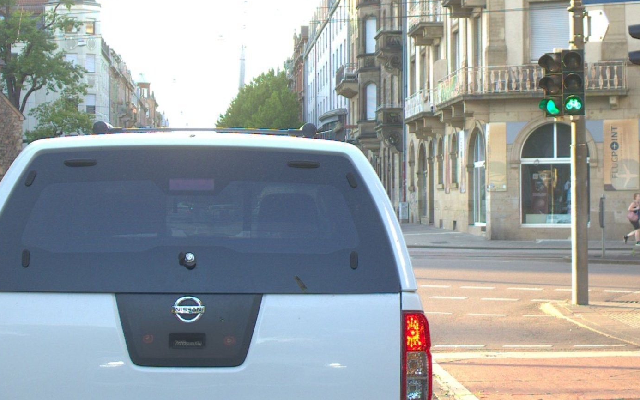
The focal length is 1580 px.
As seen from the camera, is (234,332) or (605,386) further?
(605,386)

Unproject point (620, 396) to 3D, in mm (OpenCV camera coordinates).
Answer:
(2175, 1414, 11501)

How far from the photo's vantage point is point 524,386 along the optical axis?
1223 cm

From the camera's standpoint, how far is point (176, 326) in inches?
216

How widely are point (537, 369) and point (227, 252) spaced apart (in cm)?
796

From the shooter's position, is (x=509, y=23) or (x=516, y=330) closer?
(x=516, y=330)

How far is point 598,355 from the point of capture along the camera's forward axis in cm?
1409

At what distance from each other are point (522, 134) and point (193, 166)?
152 ft

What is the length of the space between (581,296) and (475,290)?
166 centimetres

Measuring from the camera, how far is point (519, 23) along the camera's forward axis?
169 ft

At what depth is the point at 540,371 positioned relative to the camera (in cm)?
1321

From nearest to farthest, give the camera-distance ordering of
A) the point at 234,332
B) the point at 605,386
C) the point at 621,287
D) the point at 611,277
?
the point at 234,332 < the point at 605,386 < the point at 621,287 < the point at 611,277

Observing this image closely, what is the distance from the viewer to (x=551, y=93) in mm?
50382

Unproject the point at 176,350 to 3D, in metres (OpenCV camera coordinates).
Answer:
(-0.50, 0.52, 5.51)

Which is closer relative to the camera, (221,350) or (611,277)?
(221,350)

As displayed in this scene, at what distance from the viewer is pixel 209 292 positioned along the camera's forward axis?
5.52 m

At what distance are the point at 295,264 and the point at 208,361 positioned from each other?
1.38 metres

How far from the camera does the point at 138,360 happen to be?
214 inches

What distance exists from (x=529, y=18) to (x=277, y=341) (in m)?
46.7

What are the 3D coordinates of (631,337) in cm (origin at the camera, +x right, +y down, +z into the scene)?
(313, 137, 1597)

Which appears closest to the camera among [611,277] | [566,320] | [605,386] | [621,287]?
[605,386]

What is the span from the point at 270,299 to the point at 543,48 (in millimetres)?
46440

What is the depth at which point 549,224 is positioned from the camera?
51211mm
